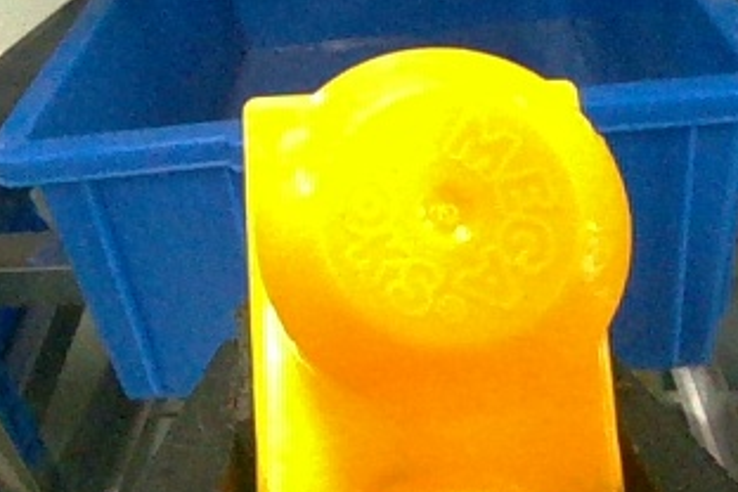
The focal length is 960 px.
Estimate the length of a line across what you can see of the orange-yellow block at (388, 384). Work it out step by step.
Actual size ≈ 2.8 cm
Endpoints: (251, 389), (610, 377)
Apparent size = √((610 - 251)² + (389 - 377)²) = 359 px
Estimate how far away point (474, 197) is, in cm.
6.8
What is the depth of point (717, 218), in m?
0.44
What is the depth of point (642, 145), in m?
0.41
